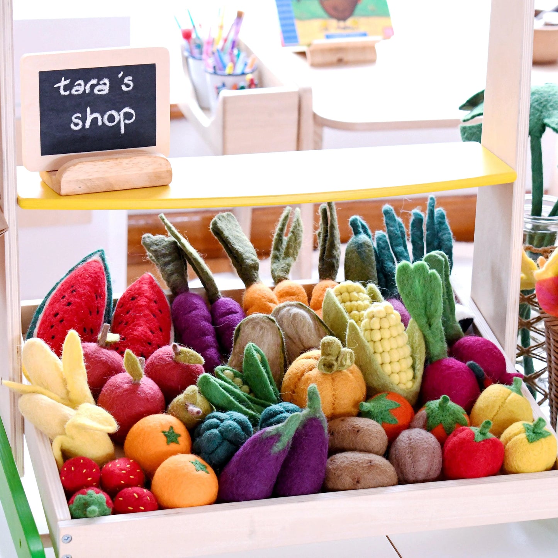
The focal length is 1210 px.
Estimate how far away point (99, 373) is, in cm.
112.6
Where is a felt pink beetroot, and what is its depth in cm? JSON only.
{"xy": [431, 327], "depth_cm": 114.5}
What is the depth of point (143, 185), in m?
1.096
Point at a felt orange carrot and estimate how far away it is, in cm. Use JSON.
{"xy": [327, 255], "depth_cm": 129.8}
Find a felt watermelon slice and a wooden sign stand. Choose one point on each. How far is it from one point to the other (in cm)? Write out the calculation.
Felt watermelon slice: at (76, 303), depth ≈ 116.2 cm
Wooden sign stand: at (109, 173), depth ≈ 107.5 cm
Gap in the image plane ≈ 12.6 cm
Depth gap = 116.2 − 107.5 = 8.7 cm
Straight-line distance = √(gap in the image plane² + depth gap²) = √(12.6² + 8.7²) = 15.3 cm
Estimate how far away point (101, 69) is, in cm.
105.4
